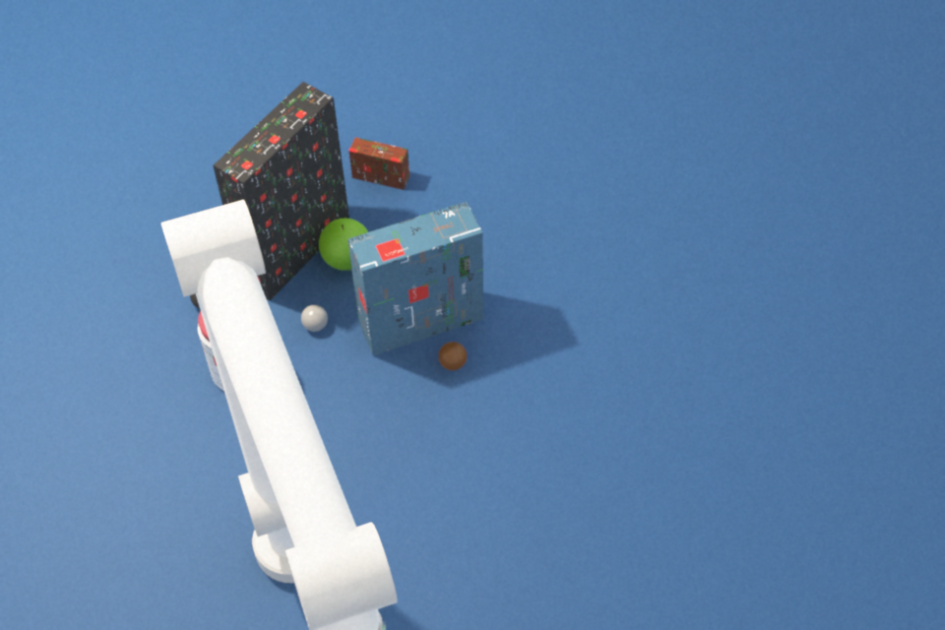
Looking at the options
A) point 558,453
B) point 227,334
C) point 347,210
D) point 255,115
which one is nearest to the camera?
point 227,334

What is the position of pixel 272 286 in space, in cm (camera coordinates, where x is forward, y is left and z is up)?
(218.7, 30.6, 4.3)

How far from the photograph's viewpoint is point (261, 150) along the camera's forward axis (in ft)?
6.587

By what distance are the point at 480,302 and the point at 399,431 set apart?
9.16 inches

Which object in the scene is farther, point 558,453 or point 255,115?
point 255,115

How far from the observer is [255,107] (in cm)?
243.6

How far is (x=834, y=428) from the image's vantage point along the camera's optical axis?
206.3cm

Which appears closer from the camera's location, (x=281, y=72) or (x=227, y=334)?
(x=227, y=334)

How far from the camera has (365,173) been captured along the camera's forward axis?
91.45 inches

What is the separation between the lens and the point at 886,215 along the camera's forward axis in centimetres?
228.6

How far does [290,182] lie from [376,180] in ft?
0.892

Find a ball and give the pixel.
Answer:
[314, 318]

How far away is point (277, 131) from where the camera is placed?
2.028 metres

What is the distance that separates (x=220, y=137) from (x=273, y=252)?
354mm

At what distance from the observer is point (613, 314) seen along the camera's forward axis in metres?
2.182

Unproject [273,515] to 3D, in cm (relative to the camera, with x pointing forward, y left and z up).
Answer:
(180.2, 25.1, -25.2)

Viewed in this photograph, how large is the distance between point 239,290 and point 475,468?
668mm

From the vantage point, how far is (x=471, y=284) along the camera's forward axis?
2.095m
